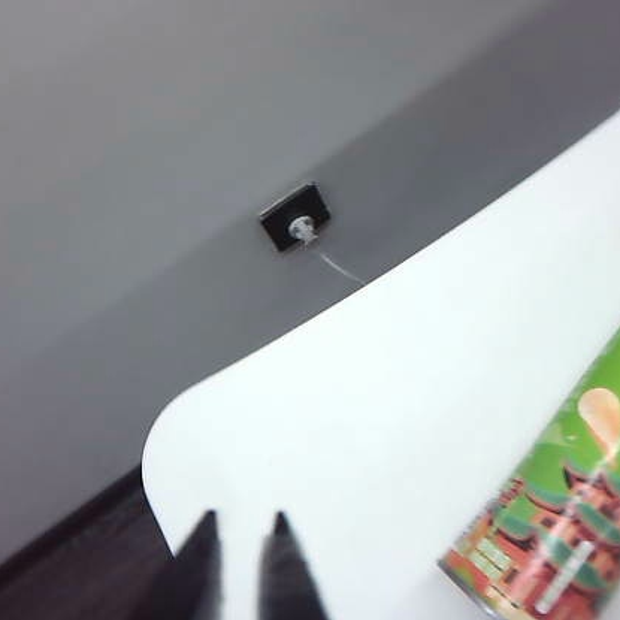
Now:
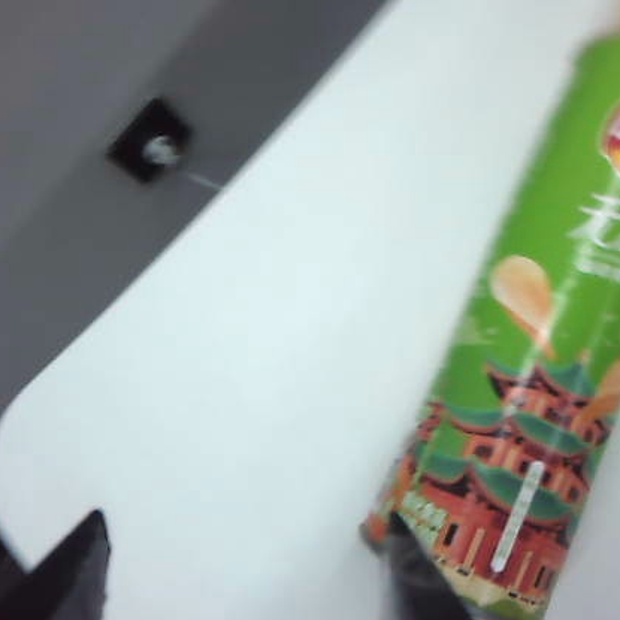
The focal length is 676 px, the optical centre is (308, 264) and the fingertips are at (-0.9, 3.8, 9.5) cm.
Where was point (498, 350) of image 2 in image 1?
[574, 453]
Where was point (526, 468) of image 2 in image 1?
[578, 544]
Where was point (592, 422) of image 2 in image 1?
out of view
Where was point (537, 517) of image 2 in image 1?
[579, 583]
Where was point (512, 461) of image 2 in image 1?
[568, 536]
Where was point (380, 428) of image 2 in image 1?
[467, 492]
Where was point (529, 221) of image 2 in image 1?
[616, 365]
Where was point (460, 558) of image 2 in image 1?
[515, 595]
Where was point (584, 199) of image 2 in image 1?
out of view
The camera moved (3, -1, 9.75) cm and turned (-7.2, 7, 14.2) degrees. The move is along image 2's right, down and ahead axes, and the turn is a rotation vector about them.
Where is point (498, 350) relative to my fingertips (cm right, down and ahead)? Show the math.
Same point in image 1: (574, 453)
Lens distortion: small
Corrected for the turn = (574, 453) rotated by (7.2, -7, -14.2) degrees = (504, 303)
Disparity in y = 303 - 350 = -47 px
Pixels from centre = 303 - 264 = 39 px
Depth = (focal length * move down - pixels from centre * move ahead) / disparity = (676 * (-1) - 39 * 9.75) / (-47) = (-676 - 380.25) / (-47) = -1056.25 / (-47) = 22.5 cm
Right of the camera = (x - centre x) * depth / focal length = (498 - 308) * 22.5 / 676 = 6.3 cm
Down from the camera = (y - centre y) * depth / focal length = (350 - 264) * 22.5 / 676 = 2.9 cm
From the fingertips = (right, down, depth) - fingertips = (6.3, 2.9, 22.5) - (-0.9, 3.8, 9.5) = (7.2, -0.9, 13.0) cm
If I closed now, would that point be between the fingertips? no
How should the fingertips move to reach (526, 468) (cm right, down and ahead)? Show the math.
Same point in image 1: (578, 544)
Lens distortion: small
Corrected for the turn = (578, 544) rotated by (7.2, -7, -14.2) degrees = (524, 382)
Disparity in y = 382 - 468 = -86 px
Pixels from centre = 382 - 264 = 118 px
Depth = (focal length * move down - pixels from centre * move ahead) / disparity = (676 * (-1) - 118 * 9.75) / (-86) = (-676 - 1150.5) / (-86) = -1826.5 / (-86) = 21.2 cm
Right of the camera = (x - centre x) * depth / focal length = (526 - 308) * 21.2 / 676 = 6.8 cm
Down from the camera = (y - centre y) * depth / focal length = (468 - 264) * 21.2 / 676 = 6.4 cm
From the fingertips = (right, down, depth) - fingertips = (6.8, 6.4, 21.2) - (-0.9, 3.8, 9.5) = (7.7, 2.6, 11.7) cm
If I closed now, would that point be between the fingertips? no
